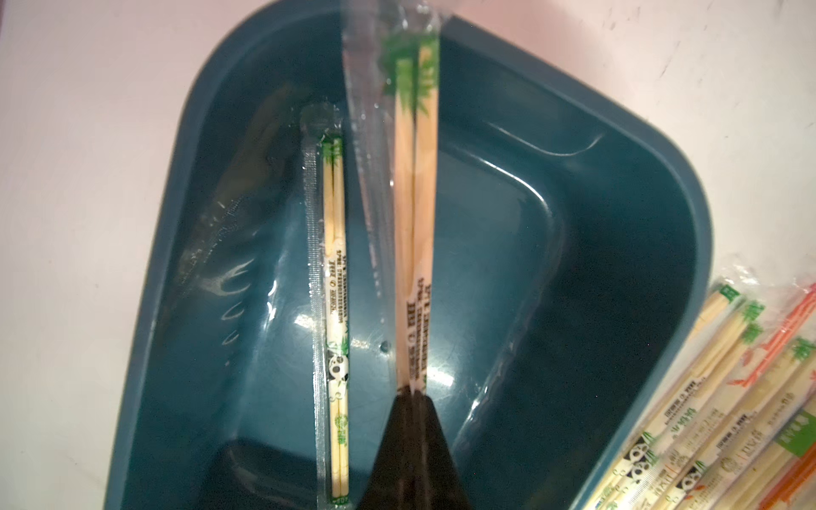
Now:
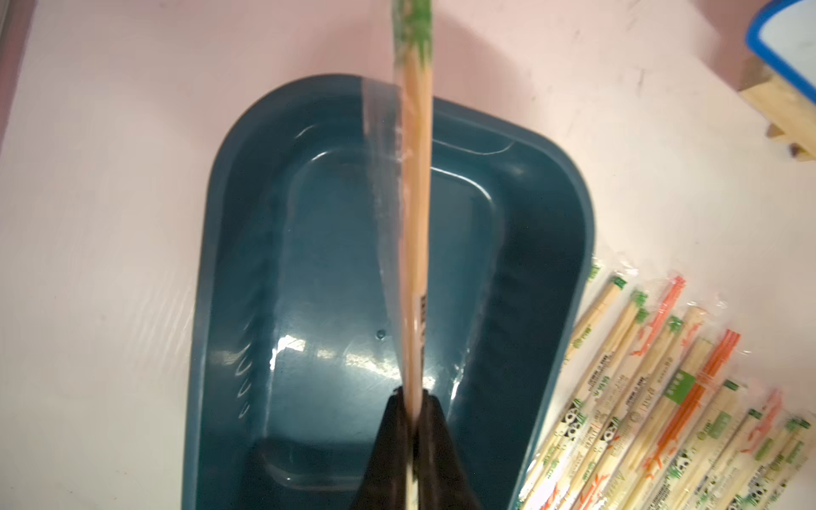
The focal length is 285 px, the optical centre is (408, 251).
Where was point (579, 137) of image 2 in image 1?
[677, 81]
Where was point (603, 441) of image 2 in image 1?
[680, 490]
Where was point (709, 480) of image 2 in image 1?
out of view
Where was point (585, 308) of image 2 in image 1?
hidden
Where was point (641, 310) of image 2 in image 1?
[752, 326]
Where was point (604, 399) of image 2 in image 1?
[685, 437]
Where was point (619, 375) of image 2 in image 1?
[710, 409]
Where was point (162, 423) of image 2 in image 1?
hidden
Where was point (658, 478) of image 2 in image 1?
out of view
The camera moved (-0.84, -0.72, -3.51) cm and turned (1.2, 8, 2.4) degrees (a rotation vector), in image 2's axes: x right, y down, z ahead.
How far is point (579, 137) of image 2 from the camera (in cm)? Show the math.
In image 1: (677, 81)
Lens distortion: small, but non-square pixels can throw off triangulation
Depth ≈ 19.0 cm
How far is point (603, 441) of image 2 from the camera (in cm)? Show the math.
In image 1: (680, 490)
Lens distortion: small, but non-square pixels can throw off triangulation
Depth ≈ 25.2 cm
